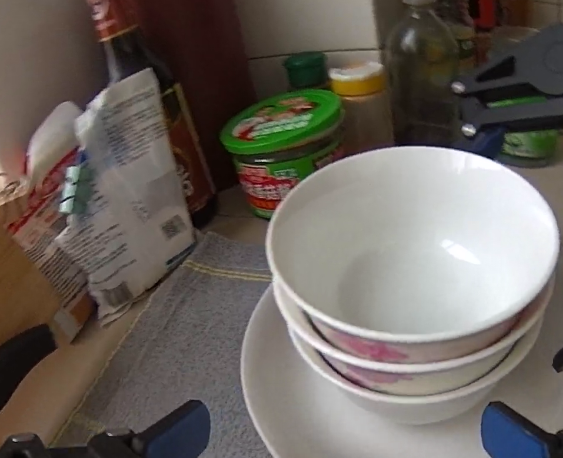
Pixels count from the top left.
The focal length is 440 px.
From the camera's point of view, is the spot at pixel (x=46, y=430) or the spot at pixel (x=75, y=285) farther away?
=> The spot at pixel (x=75, y=285)
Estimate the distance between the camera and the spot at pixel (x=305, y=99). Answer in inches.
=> About 14.8 in
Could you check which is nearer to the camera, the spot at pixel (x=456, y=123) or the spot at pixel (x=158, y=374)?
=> The spot at pixel (x=158, y=374)
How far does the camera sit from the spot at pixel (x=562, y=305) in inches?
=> About 7.5 in
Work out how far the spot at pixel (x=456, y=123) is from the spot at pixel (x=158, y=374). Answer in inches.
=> About 13.7 in
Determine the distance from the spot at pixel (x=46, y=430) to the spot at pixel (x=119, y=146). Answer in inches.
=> About 8.2 in
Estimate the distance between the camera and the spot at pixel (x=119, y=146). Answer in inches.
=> About 12.2 in
